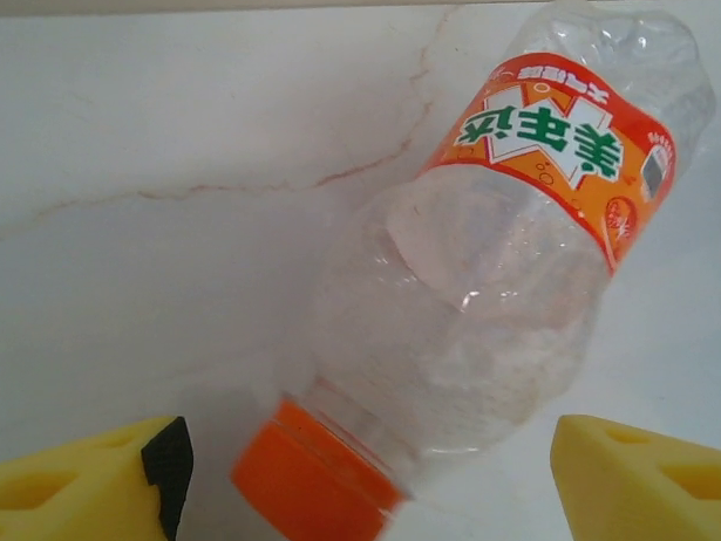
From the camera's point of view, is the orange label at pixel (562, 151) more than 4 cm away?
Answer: yes
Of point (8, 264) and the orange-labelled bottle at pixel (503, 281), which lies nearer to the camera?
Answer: The orange-labelled bottle at pixel (503, 281) is closest.
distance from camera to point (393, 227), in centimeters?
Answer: About 8.6 cm.
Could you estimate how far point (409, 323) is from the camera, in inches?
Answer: Maybe 3.2 in.
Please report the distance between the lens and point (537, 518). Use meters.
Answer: Close to 0.126 m.
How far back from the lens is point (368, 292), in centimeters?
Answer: Its depth is about 8.4 cm.
